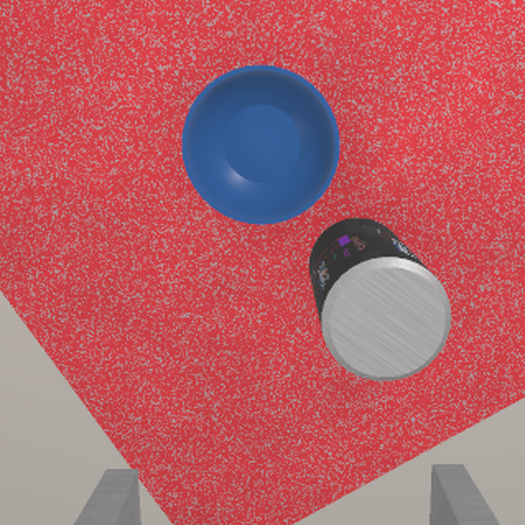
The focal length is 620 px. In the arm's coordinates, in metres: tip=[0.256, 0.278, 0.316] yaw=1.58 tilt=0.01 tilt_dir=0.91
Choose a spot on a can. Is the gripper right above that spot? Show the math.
Can: at (377, 301)
Spot straight below the gripper: (277, 241)
Offset right in the image: about 0.049 m
Offset up in the image: about -0.005 m
Image right, in the arm's axes = (cos(yaw), sin(yaw)) = (cos(1.58), sin(1.58)) = (-0.009, 1.000)
Image up, in the arm's axes = (-sin(yaw), cos(yaw)) = (-1.000, -0.009)
Move = offset right * image right + offset up * image up = 0.049 * (-0.009, 1.000) + (-0.005) * (-1.000, -0.009) = (0.005, 0.049) m
New position = tip + move = (0.256, 0.278) + (0.005, 0.049) = (0.261, 0.327) m
Distance to move = sqrt(0.005^2 + 0.049^2) = 0.049 m
Lined up (within 0.02 m)? 0.049 >= 0.02, so no
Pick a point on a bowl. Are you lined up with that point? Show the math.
Bowl: at (260, 144)
Spot straight below the gripper: (277, 241)
Offset right in the image: about -0.010 m
Offset up in the image: about 0.066 m
Image right, in the arm's axes = (cos(yaw), sin(yaw)) = (cos(1.58), sin(1.58)) = (-0.009, 1.000)
Image up, in the arm's axes = (-sin(yaw), cos(yaw)) = (-1.000, -0.009)
Move = offset right * image right + offset up * image up = -0.010 * (-0.009, 1.000) + 0.066 * (-1.000, -0.009) = (-0.066, -0.011) m
New position = tip + move = (0.256, 0.278) + (-0.066, -0.011) = (0.190, 0.267) m
Distance to move = sqrt((-0.066)^2 + (-0.011)^2) = 0.067 m
Lined up (within 0.02 m)? 0.067 >= 0.02, so no
